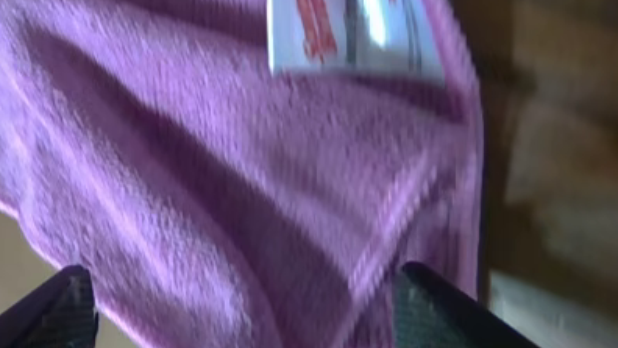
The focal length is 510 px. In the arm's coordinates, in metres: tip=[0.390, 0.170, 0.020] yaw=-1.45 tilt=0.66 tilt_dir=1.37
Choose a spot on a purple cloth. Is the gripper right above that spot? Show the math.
Purple cloth: at (239, 189)
Spot straight below the gripper: (302, 252)
Error right in the picture ≈ -0.017 m
Error up in the picture ≈ 0.010 m
Picture right, in the arm's axes = (cos(yaw), sin(yaw)) = (cos(-1.45), sin(-1.45)) = (0.121, -0.993)
Picture up, in the arm's axes = (-sin(yaw), cos(yaw)) = (0.993, 0.121)
Move = error right × picture right + error up × picture up = -0.017 × (0.121, -0.993) + 0.010 × (0.993, 0.121) = (0.008, 0.018) m
Goal = tip + move = (0.390, 0.170) + (0.008, 0.018) = (0.398, 0.188) m
Distance to move = √(0.008² + 0.018²) = 0.01970 m
Lined up (within 0.02 m)? 0.01970 < 0.02, so yes
